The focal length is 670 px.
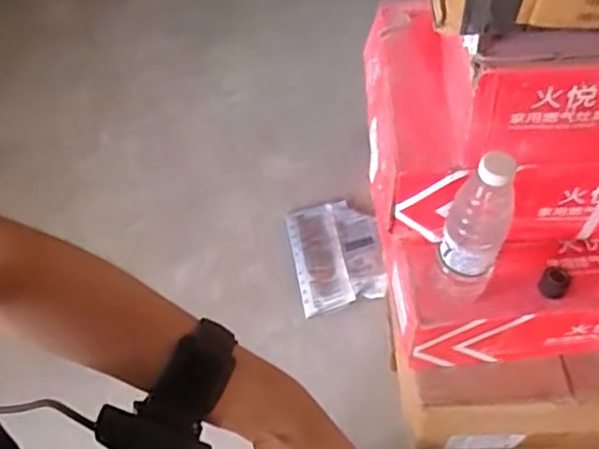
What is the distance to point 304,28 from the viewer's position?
1.942 metres

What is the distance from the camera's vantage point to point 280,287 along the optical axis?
1627 millimetres

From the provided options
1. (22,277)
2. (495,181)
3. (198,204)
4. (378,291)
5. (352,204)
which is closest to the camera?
(22,277)

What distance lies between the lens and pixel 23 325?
0.375 meters

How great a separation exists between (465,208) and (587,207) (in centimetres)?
19.3

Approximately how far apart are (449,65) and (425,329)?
31.5 cm

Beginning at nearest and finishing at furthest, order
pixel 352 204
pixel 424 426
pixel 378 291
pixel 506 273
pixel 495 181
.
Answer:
pixel 495 181 → pixel 506 273 → pixel 424 426 → pixel 378 291 → pixel 352 204

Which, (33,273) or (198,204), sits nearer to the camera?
(33,273)

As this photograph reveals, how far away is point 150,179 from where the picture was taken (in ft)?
6.311

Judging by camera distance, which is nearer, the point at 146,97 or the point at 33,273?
the point at 33,273

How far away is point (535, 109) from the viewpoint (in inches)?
24.38

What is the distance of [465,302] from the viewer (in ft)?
2.472

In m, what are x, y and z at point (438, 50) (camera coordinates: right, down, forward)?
(0.169, -0.212, 0.818)

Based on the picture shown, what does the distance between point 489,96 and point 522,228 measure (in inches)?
8.82

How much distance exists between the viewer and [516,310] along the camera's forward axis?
748 mm

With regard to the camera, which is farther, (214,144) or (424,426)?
(214,144)

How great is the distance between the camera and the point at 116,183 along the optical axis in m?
1.967

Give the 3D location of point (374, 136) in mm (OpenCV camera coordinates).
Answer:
(90, -106, 807)

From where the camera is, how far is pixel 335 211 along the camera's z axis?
5.511 feet

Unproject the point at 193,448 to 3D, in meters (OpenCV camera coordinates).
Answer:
(-0.063, 0.134, 0.401)

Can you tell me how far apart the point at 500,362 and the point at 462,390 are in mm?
59

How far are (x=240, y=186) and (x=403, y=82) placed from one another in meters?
1.094

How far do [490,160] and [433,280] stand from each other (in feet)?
0.732
